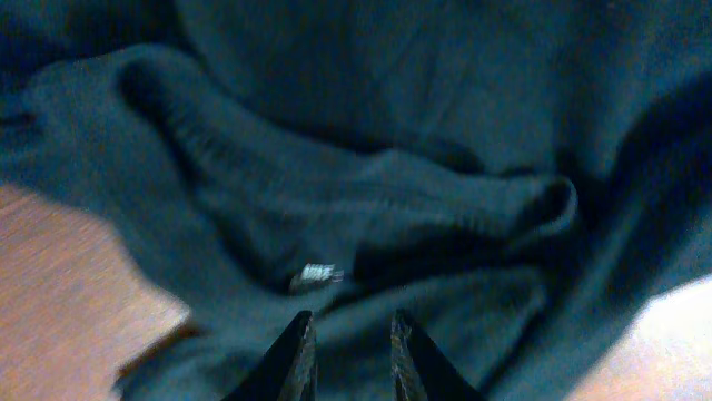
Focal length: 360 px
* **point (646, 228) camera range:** 4.8 inches.
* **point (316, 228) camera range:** 5.0 inches.
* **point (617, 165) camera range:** 5.1 inches.
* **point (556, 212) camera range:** 5.2 inches.
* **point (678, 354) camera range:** 7.3 inches.
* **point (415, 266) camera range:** 5.4 inches.
